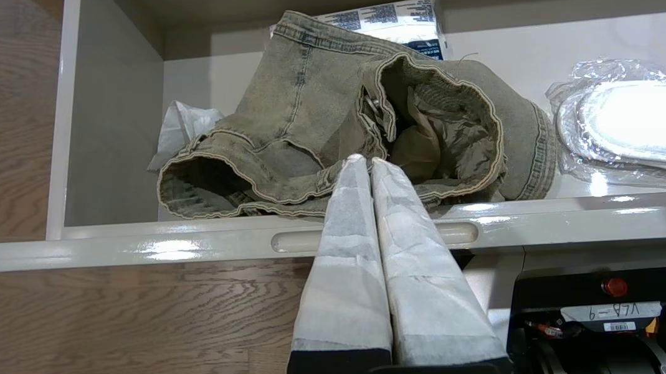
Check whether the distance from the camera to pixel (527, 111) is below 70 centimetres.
yes
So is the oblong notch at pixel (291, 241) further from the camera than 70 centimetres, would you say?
no
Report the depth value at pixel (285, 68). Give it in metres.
The depth is 0.445 metres.
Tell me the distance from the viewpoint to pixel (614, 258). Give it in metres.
Close to 0.557 metres.
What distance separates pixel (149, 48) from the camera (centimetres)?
The depth is 47.5 centimetres.
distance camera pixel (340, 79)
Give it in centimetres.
Somewhere near 44.0 centimetres.
